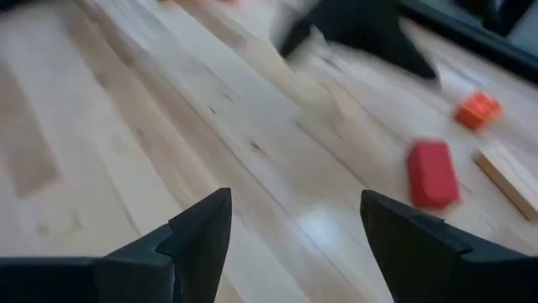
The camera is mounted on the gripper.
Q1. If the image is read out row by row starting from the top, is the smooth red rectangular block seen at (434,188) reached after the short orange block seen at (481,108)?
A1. Yes.

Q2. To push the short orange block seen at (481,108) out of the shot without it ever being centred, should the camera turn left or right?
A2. Left.

